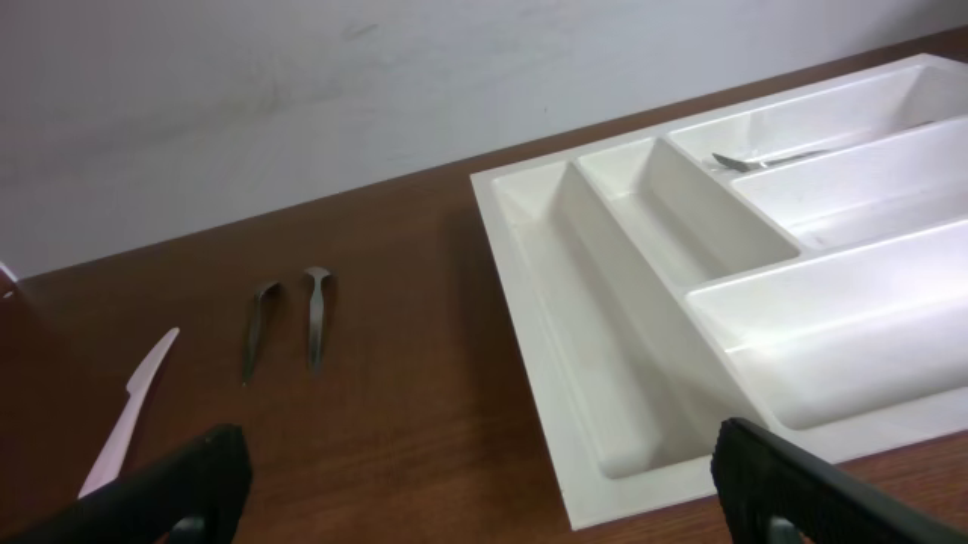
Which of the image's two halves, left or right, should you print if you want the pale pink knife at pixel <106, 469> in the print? left
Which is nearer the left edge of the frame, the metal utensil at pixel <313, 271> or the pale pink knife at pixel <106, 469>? the pale pink knife
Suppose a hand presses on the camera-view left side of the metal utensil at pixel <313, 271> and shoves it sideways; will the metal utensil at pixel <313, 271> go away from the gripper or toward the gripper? toward the gripper
